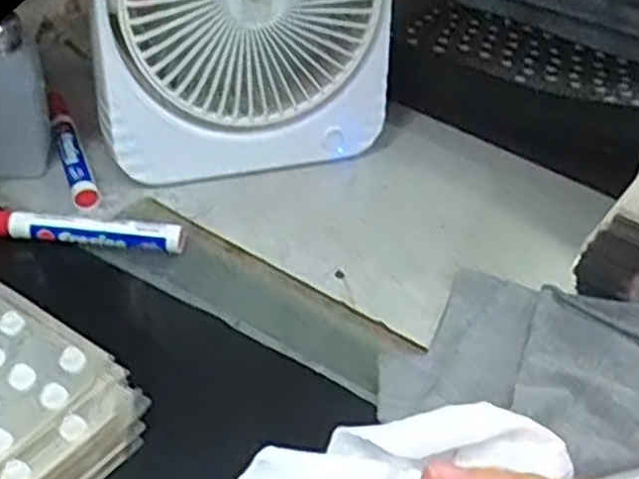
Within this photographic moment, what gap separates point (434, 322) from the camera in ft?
1.462

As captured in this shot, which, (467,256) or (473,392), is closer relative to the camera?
(473,392)

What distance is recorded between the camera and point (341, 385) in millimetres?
400

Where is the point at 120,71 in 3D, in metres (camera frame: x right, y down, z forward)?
(-0.121, -0.102, 0.492)

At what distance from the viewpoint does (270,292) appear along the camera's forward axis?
0.458m

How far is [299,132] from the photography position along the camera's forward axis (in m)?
0.556

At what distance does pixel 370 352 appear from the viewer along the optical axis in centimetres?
42.0

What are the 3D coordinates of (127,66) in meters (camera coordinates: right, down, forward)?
(-0.117, -0.105, 0.491)

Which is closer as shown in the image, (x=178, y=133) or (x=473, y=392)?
(x=473, y=392)

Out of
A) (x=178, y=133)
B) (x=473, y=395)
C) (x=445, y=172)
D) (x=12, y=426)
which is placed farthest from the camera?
(x=445, y=172)

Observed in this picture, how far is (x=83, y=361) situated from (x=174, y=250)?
12.7 cm

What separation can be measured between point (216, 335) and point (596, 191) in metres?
0.314

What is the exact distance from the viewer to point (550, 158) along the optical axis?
59.6 centimetres

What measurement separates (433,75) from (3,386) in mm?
416

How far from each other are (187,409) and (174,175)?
0.209 m

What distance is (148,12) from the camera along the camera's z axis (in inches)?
18.73

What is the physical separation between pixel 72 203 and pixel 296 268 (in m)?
0.154

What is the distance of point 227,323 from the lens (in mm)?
433

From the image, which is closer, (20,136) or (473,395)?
(473,395)

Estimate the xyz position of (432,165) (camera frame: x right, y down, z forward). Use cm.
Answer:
(8.5, -5.6, 59.6)

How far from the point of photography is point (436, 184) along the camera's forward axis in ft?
1.876

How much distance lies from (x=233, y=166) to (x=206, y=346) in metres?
0.176

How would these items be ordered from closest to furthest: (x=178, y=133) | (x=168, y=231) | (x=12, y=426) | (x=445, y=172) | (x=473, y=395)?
(x=12, y=426), (x=473, y=395), (x=168, y=231), (x=178, y=133), (x=445, y=172)
